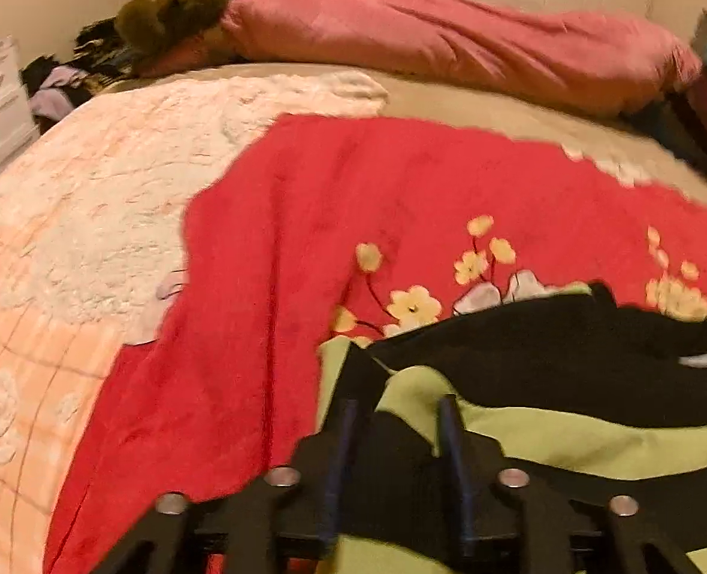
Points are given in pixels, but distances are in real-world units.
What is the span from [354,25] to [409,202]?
50.9 centimetres

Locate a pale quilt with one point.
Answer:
(66, 250)

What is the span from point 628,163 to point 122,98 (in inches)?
34.08

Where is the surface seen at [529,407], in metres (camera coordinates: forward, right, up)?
(0.117, 0.063, -0.043)

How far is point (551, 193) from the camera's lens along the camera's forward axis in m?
0.26

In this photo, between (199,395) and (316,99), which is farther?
(316,99)

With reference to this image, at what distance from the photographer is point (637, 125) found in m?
0.55

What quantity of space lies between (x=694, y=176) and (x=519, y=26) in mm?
415

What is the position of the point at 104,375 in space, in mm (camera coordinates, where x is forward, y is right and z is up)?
(161, -135, -43)

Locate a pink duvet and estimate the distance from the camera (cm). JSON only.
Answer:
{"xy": [456, 46], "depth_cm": 49.2}

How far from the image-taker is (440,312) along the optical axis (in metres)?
0.19

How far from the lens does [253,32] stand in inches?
24.19

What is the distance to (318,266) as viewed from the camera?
190 millimetres

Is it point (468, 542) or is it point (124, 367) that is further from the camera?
point (124, 367)

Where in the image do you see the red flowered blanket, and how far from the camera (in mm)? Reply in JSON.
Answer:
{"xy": [336, 226], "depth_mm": 212}

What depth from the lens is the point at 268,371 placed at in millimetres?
147

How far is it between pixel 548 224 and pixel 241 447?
23.4 cm

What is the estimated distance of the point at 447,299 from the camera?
190mm

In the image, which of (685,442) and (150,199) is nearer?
(685,442)

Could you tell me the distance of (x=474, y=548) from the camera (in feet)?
0.18
